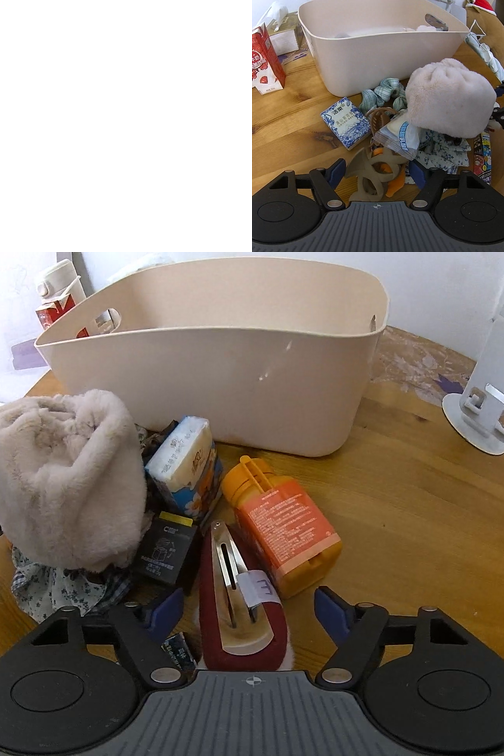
How long would a straight line from the surface at (245,431) to the orange bottle @ (282,520) be? Roughly is fine. Tell me briefly.
=> Close to 4 inches.
When you look at this picture and think about how far things are from the camera, which would you say is nearer, the surface at (305,626) or the surface at (478,447)? Tell me briefly.
=> Should be the surface at (305,626).
Report the point-to-point distance between the surface at (305,626) and the surface at (419,530). Roughly is fine. Tell me briefly.
=> Somewhere around 5 inches.
What's the camera's distance to the orange bottle @ (282,520)? Roughly is fine. Tell me briefly.
=> Its depth is about 6 inches.
How far off is the surface at (321,394) from the surface at (457,574)? Roughly is fine. Tell me briefly.
=> The distance is about 7 inches.
Estimate the camera's range to the surface at (419,530). Roughly is fine. Tell me briefly.
=> It's about 8 inches away.
What's the spatial distance between the surface at (254,478) and the surface at (478,447)? Roughly is fine. Tell me briefly.
=> My estimate is 10 inches.
The surface at (254,478) or the surface at (245,431): which one is farther away from the camera? Tell me briefly.
=> It's the surface at (245,431).
